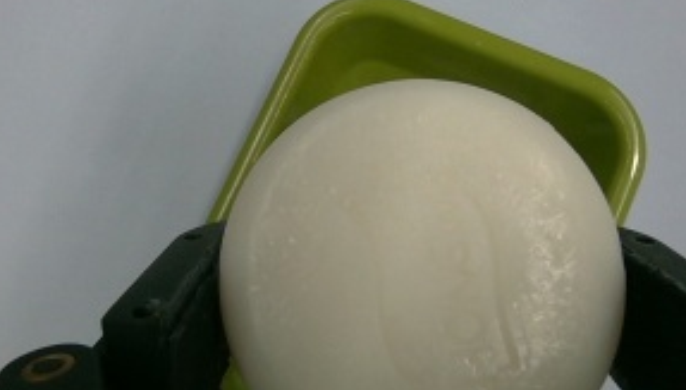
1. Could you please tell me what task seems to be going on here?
The gripper seems to be picking up a bar of soap from a green dish or placing it there.
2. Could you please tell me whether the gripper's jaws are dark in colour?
Yes, the gripper's jaws are dark.
3. Let me know the depth of the soap near column 421, row 283. (in cm) No need to be exact.
Around 7cm
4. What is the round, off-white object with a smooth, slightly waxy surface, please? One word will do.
Soap
5. What's the depth of the green dish near column 589, row 116 in this frame? (in cm) No need to be exact.
Around 13cm
